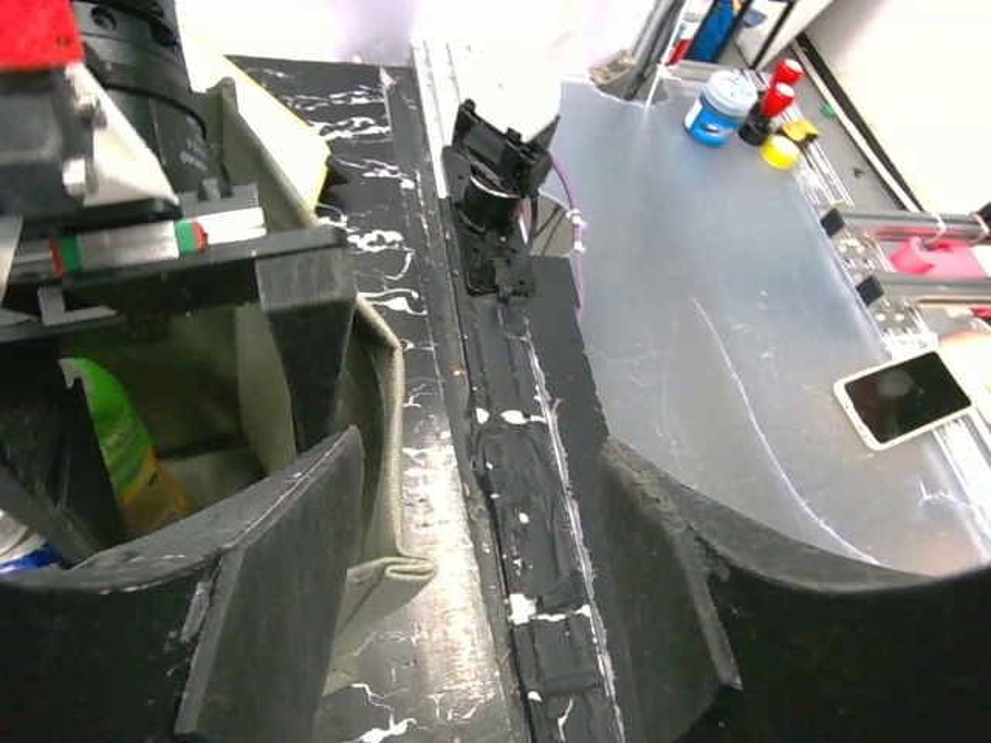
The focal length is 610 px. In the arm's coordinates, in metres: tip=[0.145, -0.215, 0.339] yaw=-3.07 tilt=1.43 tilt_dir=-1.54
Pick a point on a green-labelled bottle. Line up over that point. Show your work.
Green-labelled bottle: at (121, 441)
Where the gripper would land: (367, 642)
Error right in the picture ≈ -0.139 m
Error up in the picture ≈ 0.063 m
Picture right, in the arm's axes = (cos(yaw), sin(yaw)) = (cos(-3.07), sin(-3.07)) = (-0.997, -0.072)
Picture up, in the arm's axes = (-sin(yaw), cos(yaw)) = (0.072, -0.997)
Move = error right × picture right + error up × picture up = -0.139 × (-0.997, -0.072) + 0.063 × (0.072, -0.997) = (0.143, -0.053) m
Goal = tip + move = (0.145, -0.215) + (0.143, -0.053) = (0.288, -0.268) m
Length of the move = √(0.143² + (-0.053)²) = 0.153 m
Lined up before the move (within 0.02 m)? 0.153 ≥ 0.02, so no
